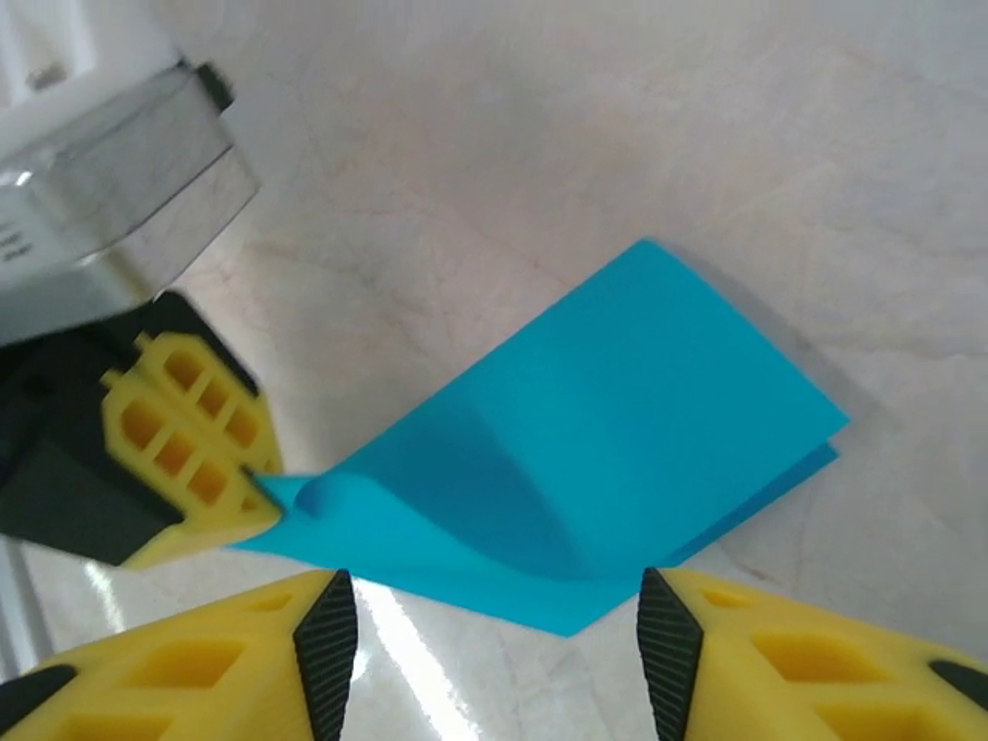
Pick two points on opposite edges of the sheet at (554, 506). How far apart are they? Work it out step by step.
True size ≈ 9.3 cm
Edges: (470, 369), (615, 606)
Apparent size = √((615 - 470)² + (606 - 369)²) = 278 px
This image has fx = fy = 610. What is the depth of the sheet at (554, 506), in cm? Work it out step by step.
Depth = focal length · true size / apparent size = 610 · 9.3 / 278 = 20.4 cm
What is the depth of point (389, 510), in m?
0.17
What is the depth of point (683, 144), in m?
0.22
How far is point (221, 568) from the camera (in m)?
0.24
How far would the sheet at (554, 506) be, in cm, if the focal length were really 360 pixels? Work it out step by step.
Depth = focal length · true size / apparent size = 360 · 9.3 / 278 = 12.0 cm
